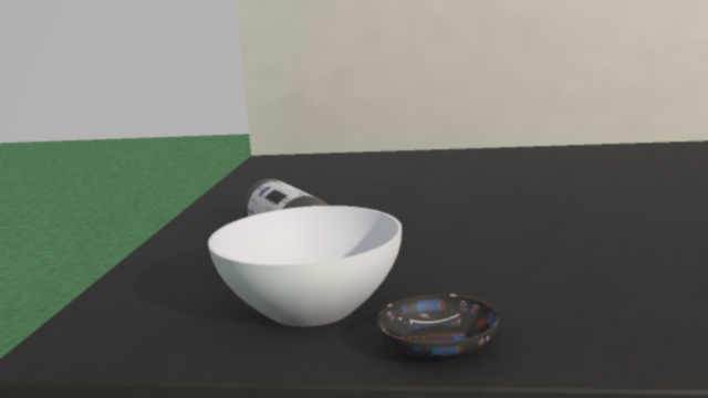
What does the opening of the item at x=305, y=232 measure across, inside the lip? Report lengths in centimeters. 15.2
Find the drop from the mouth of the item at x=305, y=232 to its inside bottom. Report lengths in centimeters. 6.5
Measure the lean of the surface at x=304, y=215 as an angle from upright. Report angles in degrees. 8
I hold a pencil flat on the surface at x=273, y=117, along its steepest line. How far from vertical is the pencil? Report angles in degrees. 0
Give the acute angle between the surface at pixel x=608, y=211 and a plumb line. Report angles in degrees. 90
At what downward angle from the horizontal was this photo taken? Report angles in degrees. 15
